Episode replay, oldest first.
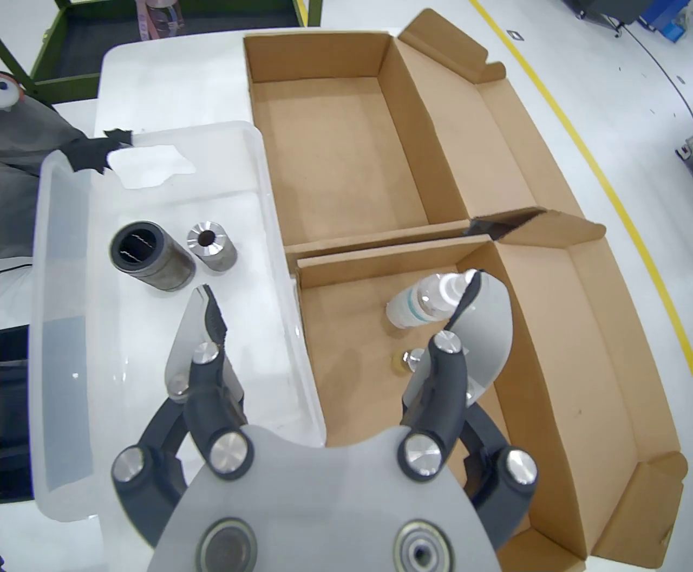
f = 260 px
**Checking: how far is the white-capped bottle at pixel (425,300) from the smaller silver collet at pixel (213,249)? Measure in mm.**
206mm.

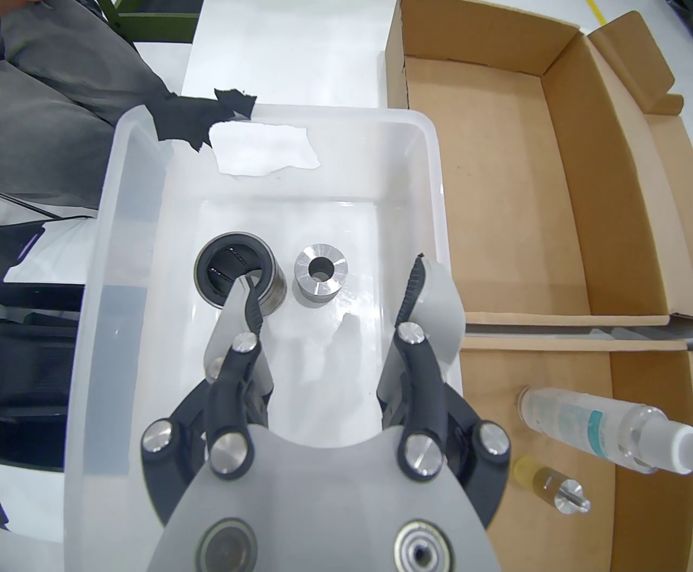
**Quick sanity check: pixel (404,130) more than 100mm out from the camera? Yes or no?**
Yes.

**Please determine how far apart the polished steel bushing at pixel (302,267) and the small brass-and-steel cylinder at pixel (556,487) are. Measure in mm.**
244mm.

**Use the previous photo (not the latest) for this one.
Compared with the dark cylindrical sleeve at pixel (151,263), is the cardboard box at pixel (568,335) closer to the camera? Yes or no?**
No.

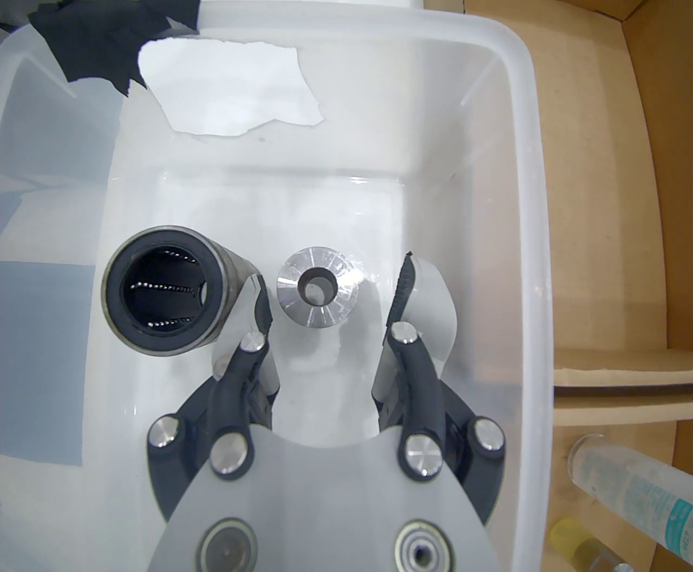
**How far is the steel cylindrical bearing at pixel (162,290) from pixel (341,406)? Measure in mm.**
123mm.

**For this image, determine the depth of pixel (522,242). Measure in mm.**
79mm.

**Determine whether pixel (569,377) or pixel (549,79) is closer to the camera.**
Pixel (569,377).

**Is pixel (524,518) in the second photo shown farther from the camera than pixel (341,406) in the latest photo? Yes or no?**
Yes.

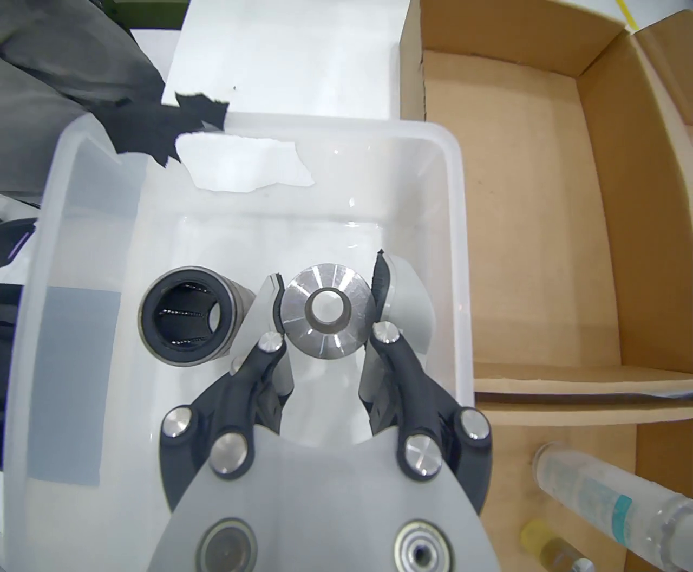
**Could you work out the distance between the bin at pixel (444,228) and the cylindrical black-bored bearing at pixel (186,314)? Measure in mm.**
150mm.

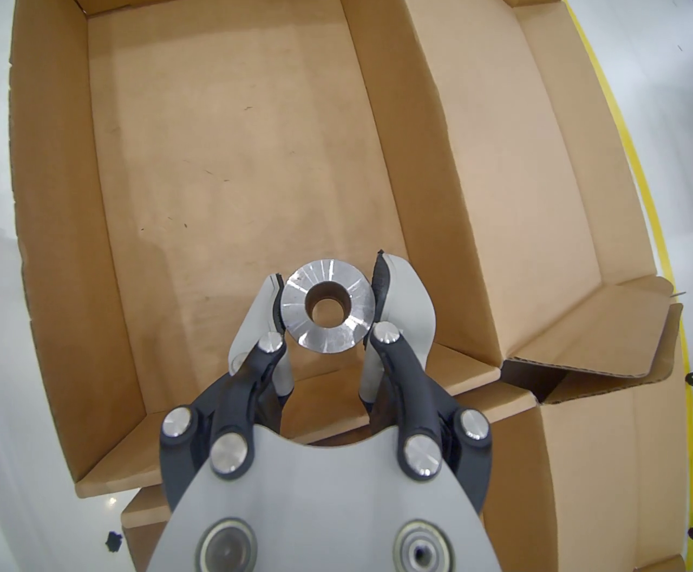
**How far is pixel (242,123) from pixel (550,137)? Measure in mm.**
264mm.

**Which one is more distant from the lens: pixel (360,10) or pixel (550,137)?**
Pixel (550,137).

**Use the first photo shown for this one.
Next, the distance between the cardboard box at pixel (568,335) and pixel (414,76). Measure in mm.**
382mm.

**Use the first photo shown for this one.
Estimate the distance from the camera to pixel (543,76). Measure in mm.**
1563mm.

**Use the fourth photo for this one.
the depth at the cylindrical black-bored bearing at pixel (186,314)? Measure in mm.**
150mm.

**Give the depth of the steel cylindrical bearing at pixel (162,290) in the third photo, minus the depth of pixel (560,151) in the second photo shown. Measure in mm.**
-161mm.

